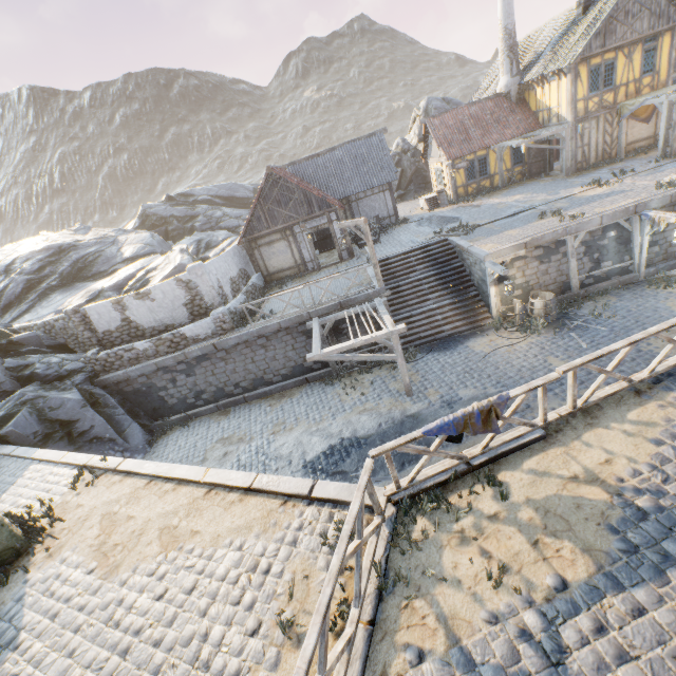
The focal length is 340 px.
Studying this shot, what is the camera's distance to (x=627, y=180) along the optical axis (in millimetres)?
17125

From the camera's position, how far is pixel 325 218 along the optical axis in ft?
62.5

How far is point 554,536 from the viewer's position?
185 inches

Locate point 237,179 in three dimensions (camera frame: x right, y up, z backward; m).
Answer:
(-22.18, 34.95, -74.31)

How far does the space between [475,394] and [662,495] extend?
742 cm

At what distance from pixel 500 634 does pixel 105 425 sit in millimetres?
16006

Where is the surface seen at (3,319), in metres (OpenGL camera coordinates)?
(-19.55, 1.08, -19.77)

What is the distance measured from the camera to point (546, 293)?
1453 cm

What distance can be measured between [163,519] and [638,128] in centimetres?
3071

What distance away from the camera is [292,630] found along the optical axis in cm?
468

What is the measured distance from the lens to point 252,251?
19.5 m

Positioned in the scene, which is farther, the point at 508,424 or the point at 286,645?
the point at 508,424

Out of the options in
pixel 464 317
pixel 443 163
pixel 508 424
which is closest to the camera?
pixel 508 424

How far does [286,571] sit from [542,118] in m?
28.6

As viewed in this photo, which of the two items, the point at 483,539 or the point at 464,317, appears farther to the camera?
the point at 464,317

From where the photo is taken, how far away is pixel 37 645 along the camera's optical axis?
221 inches

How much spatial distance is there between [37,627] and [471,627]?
7.24 m

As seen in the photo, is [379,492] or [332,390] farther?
[332,390]

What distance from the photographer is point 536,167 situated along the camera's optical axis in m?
23.5

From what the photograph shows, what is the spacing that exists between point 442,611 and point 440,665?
543mm

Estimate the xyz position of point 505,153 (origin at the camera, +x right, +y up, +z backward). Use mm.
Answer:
(11617, 12789, -23453)

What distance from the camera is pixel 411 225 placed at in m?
22.9

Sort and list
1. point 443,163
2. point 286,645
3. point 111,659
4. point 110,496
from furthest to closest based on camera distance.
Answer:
point 443,163 > point 110,496 > point 111,659 > point 286,645
